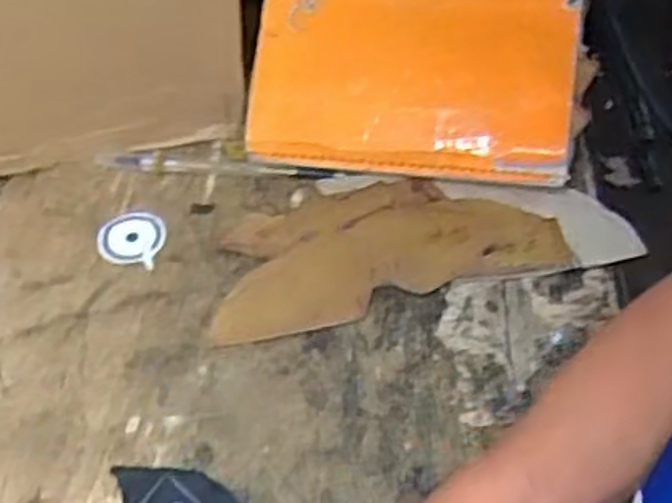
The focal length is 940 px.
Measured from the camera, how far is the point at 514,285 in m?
0.532

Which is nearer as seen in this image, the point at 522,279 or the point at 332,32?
the point at 522,279

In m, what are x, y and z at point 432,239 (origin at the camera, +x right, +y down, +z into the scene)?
(0.057, -0.007, 0.547)

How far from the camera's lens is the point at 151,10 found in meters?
0.524

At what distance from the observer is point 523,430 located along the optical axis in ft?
1.277

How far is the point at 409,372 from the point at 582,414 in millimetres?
128

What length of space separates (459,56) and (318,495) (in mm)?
280

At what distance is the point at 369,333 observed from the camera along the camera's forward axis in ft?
1.688

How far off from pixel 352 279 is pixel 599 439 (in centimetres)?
19.1

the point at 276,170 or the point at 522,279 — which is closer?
the point at 522,279

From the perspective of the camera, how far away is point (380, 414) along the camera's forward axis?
484 millimetres

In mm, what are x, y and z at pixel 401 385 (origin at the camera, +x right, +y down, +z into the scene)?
(35, 71, 494)

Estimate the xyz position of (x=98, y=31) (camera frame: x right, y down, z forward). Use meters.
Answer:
(-0.130, -0.121, 0.526)

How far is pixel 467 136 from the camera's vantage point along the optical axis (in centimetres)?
55.7

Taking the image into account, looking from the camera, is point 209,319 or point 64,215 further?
point 64,215

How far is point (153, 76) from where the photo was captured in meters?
0.567

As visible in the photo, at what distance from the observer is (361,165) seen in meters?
0.581

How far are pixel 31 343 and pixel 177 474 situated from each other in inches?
4.89

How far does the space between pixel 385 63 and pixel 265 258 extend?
146 mm

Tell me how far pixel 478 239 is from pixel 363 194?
77mm

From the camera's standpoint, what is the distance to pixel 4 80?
537mm
